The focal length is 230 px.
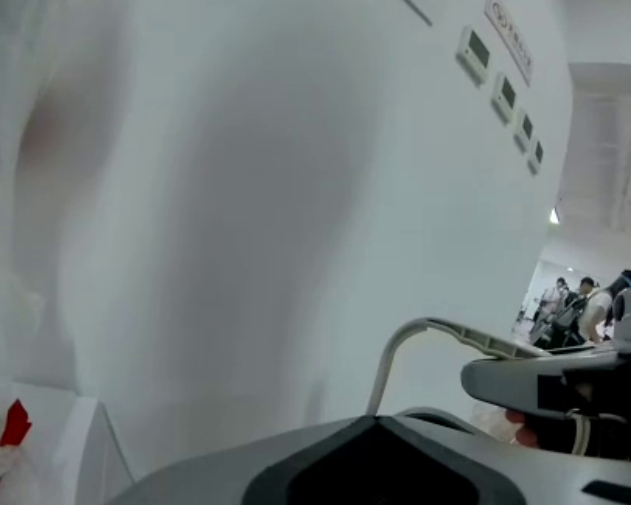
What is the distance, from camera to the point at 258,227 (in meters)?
0.254

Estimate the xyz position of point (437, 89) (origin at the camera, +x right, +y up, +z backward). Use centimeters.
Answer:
(17.6, 27.1, -31.7)

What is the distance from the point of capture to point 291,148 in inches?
9.98

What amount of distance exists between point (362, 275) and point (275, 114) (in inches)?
8.80

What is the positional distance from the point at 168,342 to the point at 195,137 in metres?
0.201

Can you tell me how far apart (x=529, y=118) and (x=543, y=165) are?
210 millimetres

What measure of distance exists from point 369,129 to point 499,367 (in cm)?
29.5

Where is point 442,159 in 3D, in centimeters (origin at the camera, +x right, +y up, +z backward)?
(19.9, 16.3, -34.9)

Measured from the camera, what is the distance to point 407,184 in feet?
1.078

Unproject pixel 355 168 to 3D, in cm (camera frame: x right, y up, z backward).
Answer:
(4.6, 10.5, -28.9)

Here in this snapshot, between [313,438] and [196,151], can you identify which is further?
[196,151]

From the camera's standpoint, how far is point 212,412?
0.839 ft

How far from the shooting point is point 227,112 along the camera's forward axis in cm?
22.1

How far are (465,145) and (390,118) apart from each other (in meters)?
0.184

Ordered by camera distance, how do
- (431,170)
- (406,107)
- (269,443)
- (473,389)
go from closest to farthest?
(269,443)
(473,389)
(406,107)
(431,170)

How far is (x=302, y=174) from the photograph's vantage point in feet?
0.866

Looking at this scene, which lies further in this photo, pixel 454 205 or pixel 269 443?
pixel 454 205

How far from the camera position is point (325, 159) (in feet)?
0.891

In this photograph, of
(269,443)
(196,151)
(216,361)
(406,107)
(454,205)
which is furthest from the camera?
(454,205)

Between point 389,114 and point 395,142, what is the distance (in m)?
0.038

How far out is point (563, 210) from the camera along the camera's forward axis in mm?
3067

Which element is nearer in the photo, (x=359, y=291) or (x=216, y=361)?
(x=216, y=361)

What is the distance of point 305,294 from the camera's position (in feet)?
0.953
